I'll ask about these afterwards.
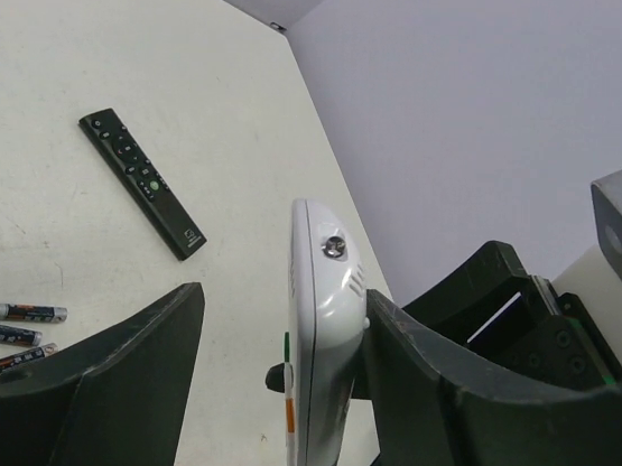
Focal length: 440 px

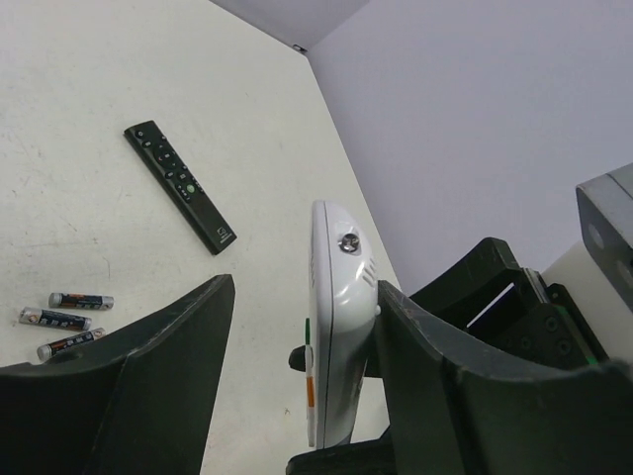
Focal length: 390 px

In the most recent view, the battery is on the left.
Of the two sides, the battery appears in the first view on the left.
